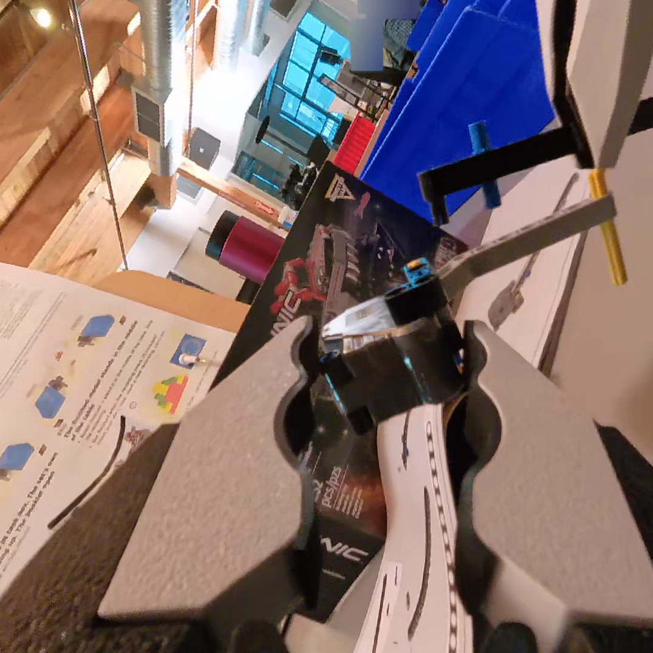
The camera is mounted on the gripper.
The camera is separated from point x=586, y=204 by 14.8 centimeters.
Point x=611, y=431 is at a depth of 8.5 centimeters.
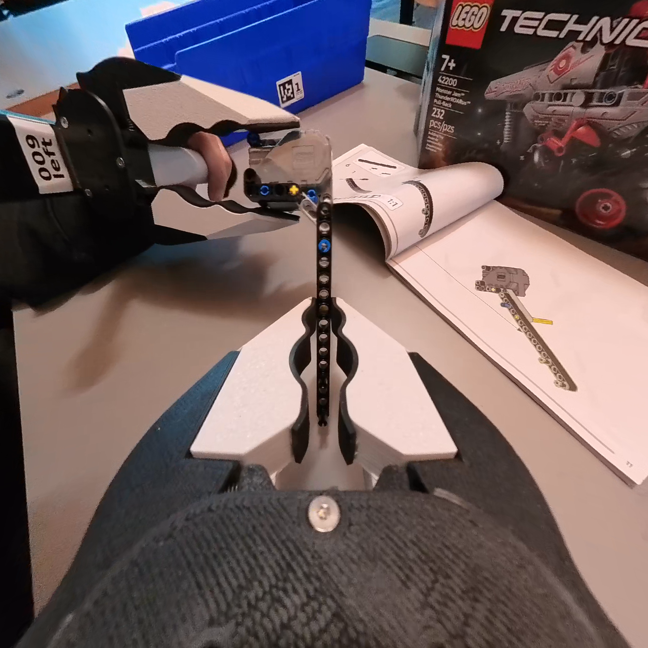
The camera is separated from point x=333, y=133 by 36.4 centimeters.
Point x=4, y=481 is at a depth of 18.4 centimeters.
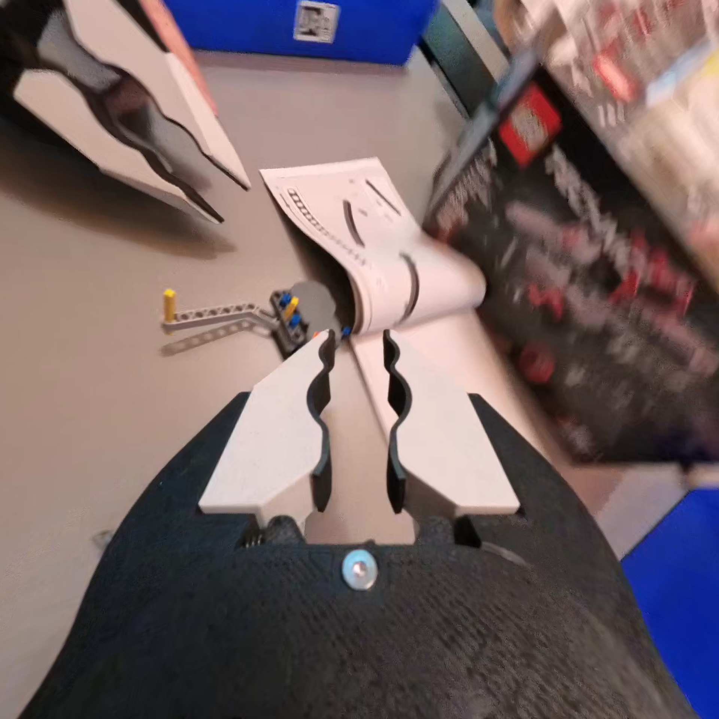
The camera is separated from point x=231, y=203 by 24.0 centimeters.
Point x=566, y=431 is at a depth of 26.4 centimeters.
